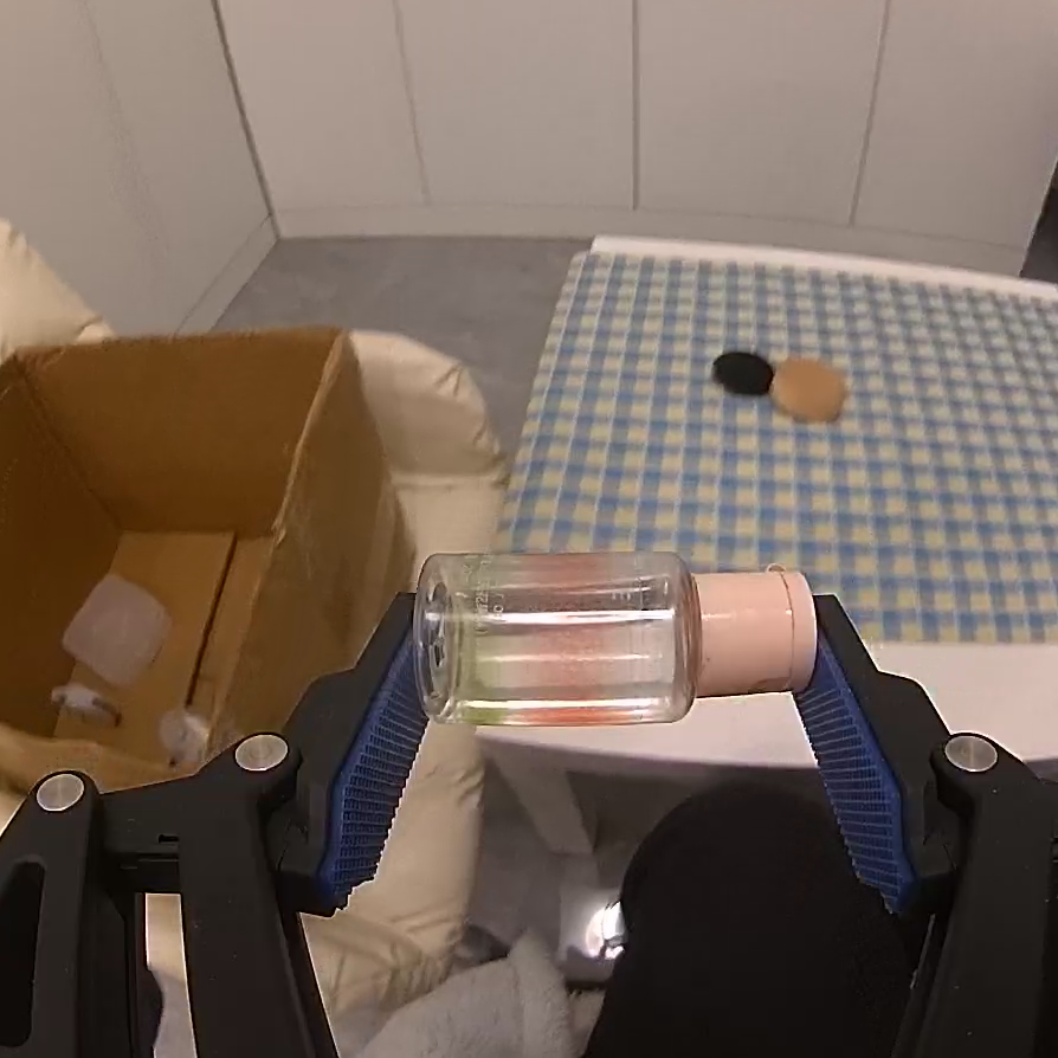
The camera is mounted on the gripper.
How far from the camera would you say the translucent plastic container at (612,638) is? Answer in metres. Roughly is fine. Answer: 0.10
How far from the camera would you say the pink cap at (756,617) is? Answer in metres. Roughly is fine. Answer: 0.10
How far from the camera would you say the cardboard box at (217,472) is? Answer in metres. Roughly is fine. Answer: 0.49
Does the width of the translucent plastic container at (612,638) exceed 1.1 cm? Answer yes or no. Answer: Yes.
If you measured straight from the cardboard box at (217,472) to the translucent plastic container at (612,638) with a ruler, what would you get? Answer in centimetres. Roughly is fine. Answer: 49
